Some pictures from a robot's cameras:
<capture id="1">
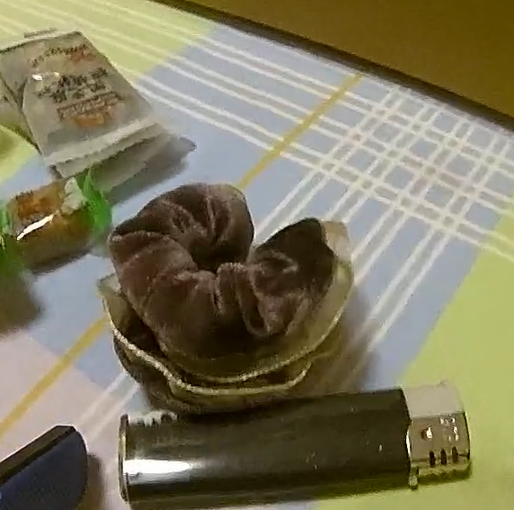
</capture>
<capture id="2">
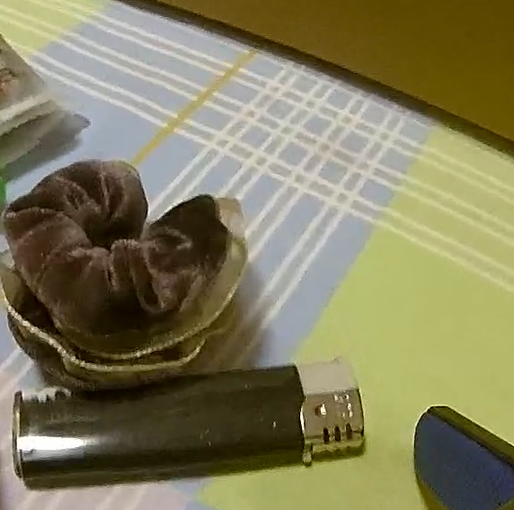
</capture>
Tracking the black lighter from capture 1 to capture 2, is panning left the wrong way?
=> No.
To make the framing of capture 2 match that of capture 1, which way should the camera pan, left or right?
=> Left.
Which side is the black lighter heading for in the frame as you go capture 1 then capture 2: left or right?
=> Left.
